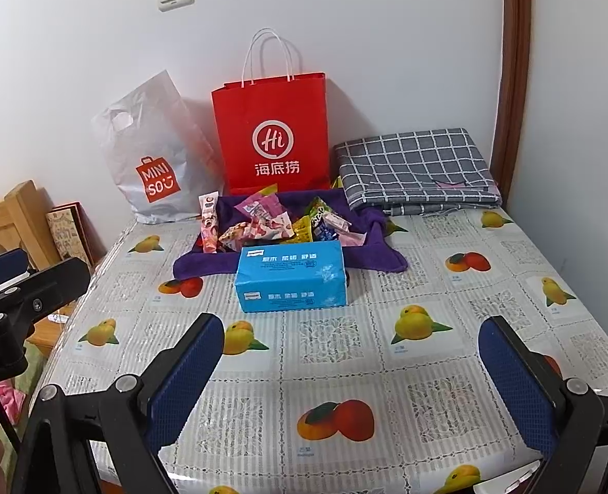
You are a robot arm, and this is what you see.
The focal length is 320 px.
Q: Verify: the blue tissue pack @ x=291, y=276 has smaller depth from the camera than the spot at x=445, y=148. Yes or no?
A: yes
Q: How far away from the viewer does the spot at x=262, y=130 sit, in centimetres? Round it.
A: approx. 61 centimetres
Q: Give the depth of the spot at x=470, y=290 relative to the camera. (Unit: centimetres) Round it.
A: approx. 44 centimetres
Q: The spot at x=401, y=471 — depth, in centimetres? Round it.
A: approx. 25 centimetres
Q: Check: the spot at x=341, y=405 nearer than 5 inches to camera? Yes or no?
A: no
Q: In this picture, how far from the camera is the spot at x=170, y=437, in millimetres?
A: approx. 73 millimetres
